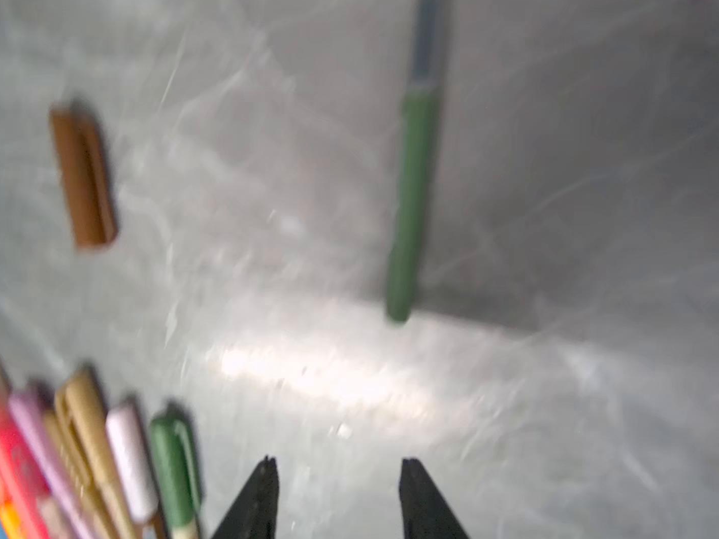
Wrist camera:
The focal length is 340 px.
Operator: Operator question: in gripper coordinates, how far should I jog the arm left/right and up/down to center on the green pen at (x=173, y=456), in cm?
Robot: 8.0 centimeters to the left; 6.5 centimeters down
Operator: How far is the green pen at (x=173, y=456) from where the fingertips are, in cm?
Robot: 11.8 centimeters
